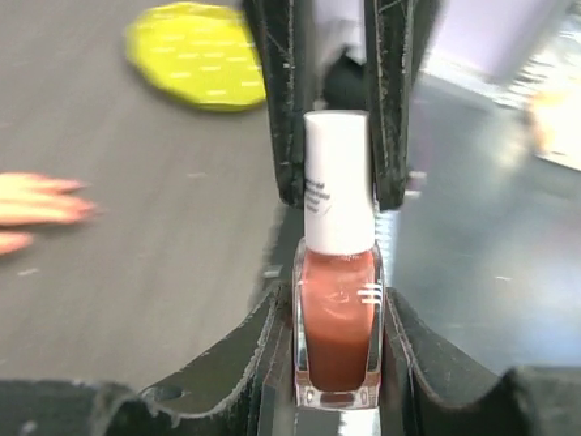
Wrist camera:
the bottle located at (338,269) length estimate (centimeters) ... 7
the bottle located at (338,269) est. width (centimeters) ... 2
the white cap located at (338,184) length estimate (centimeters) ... 3
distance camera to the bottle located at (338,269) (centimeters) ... 11
